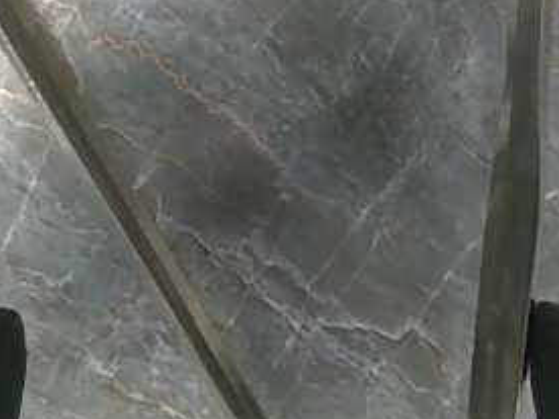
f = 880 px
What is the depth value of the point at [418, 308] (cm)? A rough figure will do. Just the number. 17
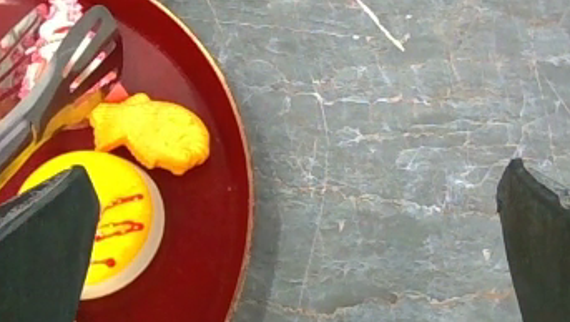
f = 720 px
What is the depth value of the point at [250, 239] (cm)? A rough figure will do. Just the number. 33
